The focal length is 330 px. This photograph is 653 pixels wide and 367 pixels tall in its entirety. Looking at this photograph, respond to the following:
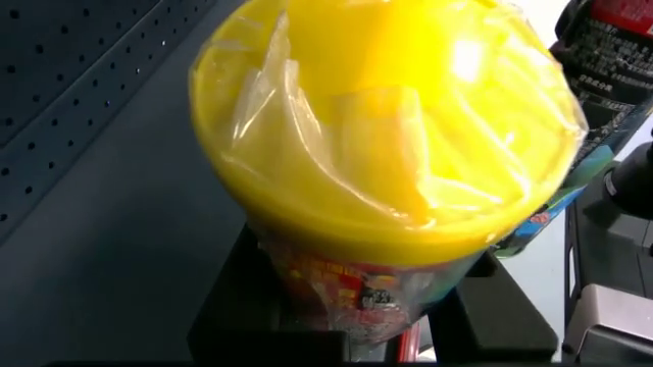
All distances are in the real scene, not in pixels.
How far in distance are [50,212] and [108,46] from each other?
15.5cm

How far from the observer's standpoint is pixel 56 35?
0.831ft

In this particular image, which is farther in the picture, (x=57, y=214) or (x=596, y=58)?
(x=57, y=214)

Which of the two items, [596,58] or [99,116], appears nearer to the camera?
[596,58]

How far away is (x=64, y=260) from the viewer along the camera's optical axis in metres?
0.240

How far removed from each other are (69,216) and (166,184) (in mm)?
73

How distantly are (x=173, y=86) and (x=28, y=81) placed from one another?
126 millimetres

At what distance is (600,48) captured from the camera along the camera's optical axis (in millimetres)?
148

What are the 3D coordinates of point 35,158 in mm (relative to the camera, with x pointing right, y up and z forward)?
(-222, 25, 255)

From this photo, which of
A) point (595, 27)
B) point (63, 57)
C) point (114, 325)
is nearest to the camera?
point (595, 27)

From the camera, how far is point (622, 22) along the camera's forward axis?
0.457ft

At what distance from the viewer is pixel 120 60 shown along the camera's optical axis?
12.46 inches

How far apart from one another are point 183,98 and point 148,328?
22.2cm

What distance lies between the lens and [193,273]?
240mm

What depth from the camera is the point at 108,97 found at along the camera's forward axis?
1.019ft

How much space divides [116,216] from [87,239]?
0.025m

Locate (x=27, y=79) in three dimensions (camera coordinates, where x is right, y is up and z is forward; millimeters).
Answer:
(-213, 80, 239)

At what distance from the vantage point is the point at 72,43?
10.54 inches

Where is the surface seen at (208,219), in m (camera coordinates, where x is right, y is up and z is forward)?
(-0.092, -0.023, 0.265)

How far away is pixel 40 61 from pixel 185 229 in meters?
0.162

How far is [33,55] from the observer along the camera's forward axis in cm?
24.0

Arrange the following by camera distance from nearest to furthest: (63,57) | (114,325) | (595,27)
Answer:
(595,27)
(114,325)
(63,57)
